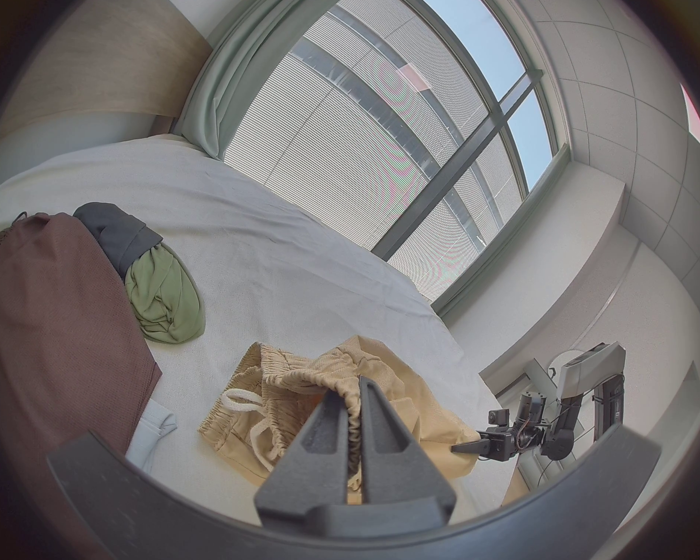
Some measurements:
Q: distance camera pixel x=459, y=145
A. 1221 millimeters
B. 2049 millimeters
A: A.
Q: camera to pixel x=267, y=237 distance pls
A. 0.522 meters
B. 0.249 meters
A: A.
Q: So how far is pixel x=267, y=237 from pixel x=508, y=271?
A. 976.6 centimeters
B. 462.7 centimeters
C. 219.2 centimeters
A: C.
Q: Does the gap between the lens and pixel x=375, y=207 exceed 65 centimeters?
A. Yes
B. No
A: A.
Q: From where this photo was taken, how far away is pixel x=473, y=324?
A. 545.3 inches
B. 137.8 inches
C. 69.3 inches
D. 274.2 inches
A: C.
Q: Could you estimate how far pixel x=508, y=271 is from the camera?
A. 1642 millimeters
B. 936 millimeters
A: A.
